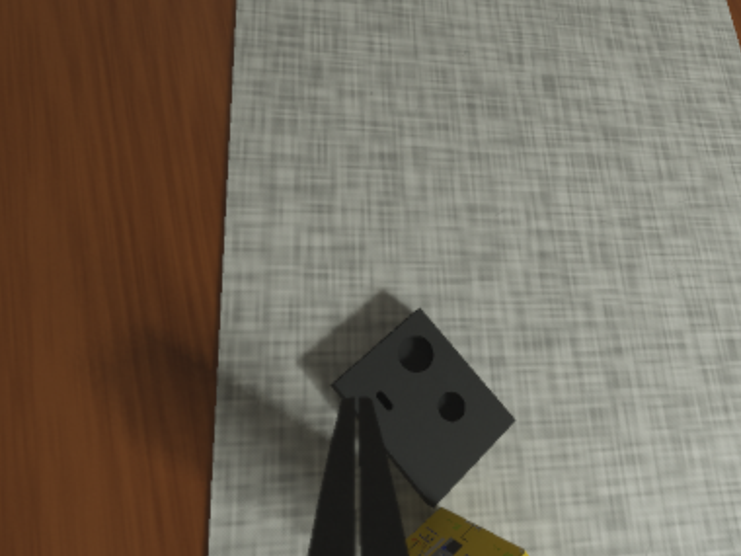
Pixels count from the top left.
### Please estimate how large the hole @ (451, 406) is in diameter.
1.7 centimeters

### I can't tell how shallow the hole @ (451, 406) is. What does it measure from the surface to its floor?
0.8 centimeters

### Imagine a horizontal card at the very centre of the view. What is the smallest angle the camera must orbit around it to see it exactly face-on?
17°

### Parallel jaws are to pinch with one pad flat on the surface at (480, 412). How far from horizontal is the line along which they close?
90°

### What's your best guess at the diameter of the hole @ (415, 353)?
2.2 centimeters

